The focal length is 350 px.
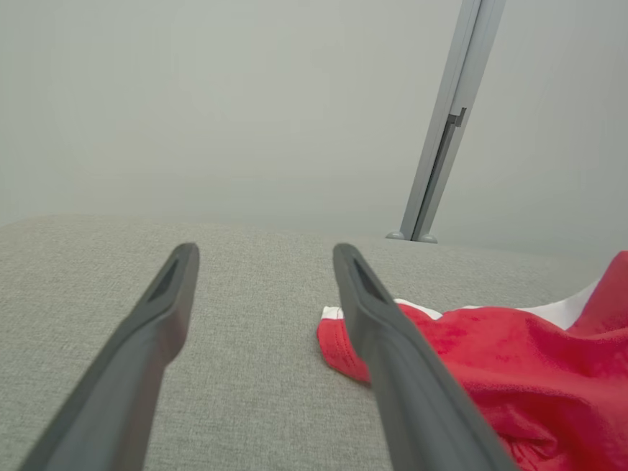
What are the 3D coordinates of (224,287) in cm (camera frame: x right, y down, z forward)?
(-8.3, 4.9, 32.0)

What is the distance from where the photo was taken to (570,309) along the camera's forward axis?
0.286 metres

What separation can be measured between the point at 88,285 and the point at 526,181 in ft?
2.592

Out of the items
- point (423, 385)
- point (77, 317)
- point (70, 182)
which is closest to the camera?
point (423, 385)

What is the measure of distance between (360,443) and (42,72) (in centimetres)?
81.4

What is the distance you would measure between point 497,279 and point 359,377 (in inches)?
9.17

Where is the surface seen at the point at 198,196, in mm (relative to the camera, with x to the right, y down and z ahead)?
(-253, -85, 745)

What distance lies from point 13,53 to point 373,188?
0.757 metres

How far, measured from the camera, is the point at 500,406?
0.205 meters

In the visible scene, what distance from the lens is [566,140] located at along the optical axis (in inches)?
27.90

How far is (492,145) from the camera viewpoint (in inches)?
28.03

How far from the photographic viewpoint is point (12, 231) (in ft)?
1.290

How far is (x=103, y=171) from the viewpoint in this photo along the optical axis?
0.712 m

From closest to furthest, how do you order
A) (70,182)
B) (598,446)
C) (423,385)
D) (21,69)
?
(423,385)
(598,446)
(21,69)
(70,182)

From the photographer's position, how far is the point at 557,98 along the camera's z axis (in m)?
0.671

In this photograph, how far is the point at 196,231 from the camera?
0.418 meters

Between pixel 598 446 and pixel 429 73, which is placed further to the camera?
pixel 429 73

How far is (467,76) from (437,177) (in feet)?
0.630

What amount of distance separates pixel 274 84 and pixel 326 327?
0.519 m

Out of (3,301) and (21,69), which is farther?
(21,69)

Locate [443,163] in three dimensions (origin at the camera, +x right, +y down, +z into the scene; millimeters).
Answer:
(256, -144, 730)

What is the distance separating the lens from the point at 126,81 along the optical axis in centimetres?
63.0

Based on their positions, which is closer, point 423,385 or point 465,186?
point 423,385
